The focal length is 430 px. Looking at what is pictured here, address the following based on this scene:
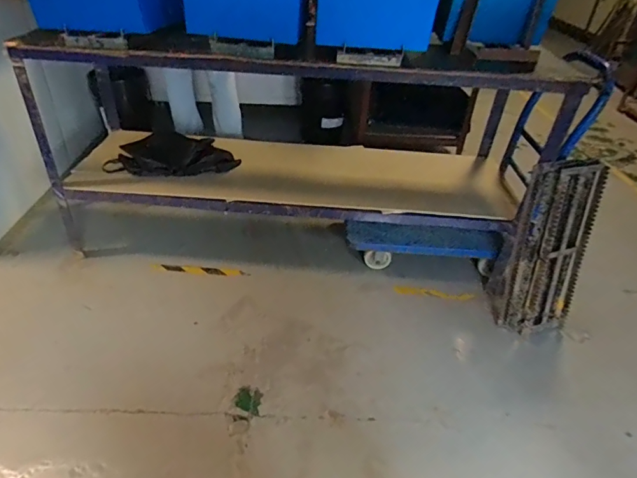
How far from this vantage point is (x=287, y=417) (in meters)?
1.215

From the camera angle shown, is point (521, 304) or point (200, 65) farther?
point (521, 304)

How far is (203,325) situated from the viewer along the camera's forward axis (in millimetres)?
1425

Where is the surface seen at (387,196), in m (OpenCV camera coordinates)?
(0.269, -0.167, 1.695)

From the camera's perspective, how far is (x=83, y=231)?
189.0 centimetres

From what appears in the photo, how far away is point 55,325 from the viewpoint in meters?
1.423

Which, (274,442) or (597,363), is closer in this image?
(274,442)

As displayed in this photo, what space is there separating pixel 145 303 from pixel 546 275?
1.385 m

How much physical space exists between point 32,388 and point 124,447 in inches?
14.70

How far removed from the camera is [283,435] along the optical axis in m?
1.168

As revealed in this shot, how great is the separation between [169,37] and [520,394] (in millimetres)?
1485

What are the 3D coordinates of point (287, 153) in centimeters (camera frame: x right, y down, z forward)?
(-15.0, -41.2, 206.2)

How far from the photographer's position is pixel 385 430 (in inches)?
47.26

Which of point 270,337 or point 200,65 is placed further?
point 270,337

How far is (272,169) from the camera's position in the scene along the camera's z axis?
2.105 m

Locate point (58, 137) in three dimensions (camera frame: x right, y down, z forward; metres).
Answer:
(-1.305, -0.512, 2.125)

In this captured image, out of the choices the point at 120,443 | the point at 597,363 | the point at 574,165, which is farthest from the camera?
the point at 597,363

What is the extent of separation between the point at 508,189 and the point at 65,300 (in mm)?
1746

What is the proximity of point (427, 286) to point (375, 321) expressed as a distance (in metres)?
0.338

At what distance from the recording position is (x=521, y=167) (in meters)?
1.740

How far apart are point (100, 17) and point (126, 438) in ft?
3.683

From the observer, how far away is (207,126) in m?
2.457

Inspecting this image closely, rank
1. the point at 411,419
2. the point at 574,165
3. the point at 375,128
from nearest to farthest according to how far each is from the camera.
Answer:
the point at 411,419
the point at 574,165
the point at 375,128
